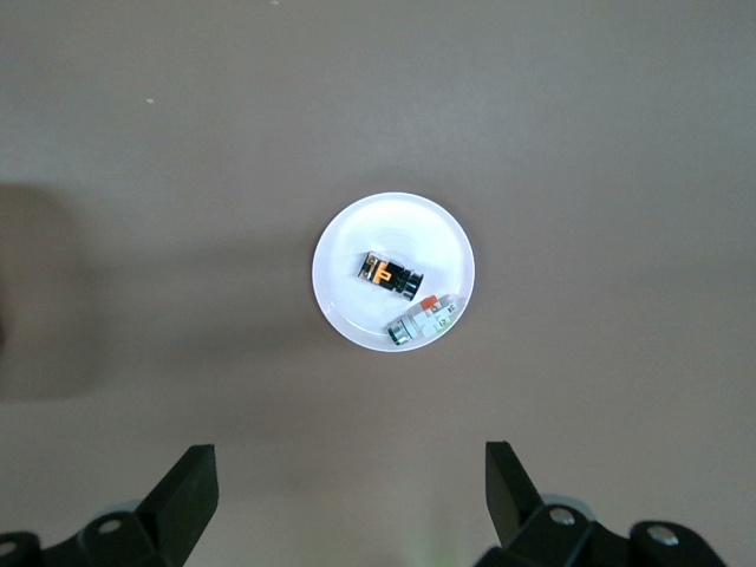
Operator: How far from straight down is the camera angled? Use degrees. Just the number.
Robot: 13
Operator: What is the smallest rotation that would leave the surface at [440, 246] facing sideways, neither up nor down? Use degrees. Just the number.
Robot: 85
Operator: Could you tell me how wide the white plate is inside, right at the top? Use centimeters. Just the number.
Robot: 17.5
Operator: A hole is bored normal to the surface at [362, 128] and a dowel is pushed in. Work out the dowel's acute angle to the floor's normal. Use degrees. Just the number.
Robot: 0
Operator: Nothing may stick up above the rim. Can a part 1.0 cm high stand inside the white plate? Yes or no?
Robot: yes
